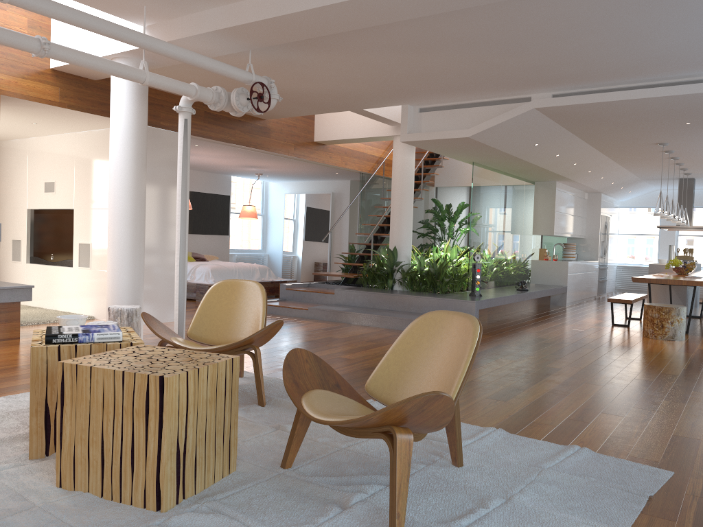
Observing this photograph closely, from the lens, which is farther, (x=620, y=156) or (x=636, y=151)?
(x=620, y=156)

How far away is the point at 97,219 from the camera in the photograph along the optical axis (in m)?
7.30

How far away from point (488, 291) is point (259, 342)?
5.63m

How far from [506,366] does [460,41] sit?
2.78 m

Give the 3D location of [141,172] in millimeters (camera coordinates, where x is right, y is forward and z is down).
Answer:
(-1929, 5582, -834)

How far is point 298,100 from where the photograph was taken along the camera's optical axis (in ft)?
23.9

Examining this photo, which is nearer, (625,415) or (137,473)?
(137,473)

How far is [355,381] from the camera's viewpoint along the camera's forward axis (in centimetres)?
453

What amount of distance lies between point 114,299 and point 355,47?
311cm

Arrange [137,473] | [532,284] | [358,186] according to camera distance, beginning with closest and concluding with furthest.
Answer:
[137,473] < [532,284] < [358,186]

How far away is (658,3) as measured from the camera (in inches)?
160

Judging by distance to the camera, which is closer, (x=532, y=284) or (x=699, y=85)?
(x=699, y=85)

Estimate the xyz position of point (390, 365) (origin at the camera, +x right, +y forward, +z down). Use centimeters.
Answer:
(18, 285, 48)

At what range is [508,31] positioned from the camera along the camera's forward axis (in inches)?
185

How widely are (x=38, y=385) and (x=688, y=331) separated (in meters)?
7.71

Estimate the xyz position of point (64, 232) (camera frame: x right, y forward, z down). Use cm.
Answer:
(-365, 776, -39)

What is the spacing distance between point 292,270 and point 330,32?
9362 millimetres

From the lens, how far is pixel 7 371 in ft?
14.7

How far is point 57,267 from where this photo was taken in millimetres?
7780

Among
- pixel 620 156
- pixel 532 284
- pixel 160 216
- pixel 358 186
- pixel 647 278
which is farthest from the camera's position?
pixel 358 186

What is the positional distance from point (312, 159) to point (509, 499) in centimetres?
755

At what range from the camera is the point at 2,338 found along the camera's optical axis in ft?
18.6

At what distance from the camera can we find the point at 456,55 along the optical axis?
5.34 meters
